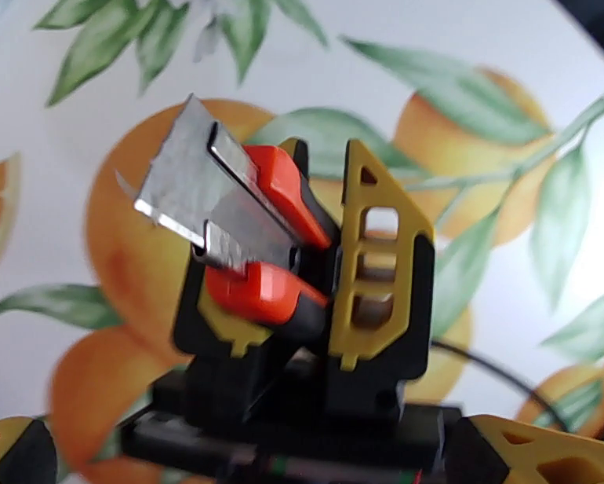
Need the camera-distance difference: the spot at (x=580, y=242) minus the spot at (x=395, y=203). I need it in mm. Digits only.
453

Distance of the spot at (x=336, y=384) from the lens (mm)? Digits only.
131

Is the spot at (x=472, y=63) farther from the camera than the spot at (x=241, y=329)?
Yes

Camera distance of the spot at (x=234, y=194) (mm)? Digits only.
83

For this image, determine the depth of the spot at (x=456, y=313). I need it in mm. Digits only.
598

